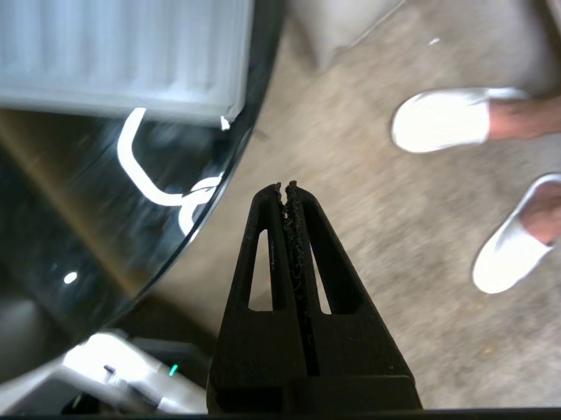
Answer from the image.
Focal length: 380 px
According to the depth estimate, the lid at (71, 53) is 0.29 m from the camera.
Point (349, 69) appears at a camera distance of 0.71 m.
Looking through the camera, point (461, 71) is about 0.73 m away.
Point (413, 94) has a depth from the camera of 0.73 m.
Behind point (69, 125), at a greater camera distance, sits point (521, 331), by 0.58 m.
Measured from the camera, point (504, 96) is 0.73 m away.
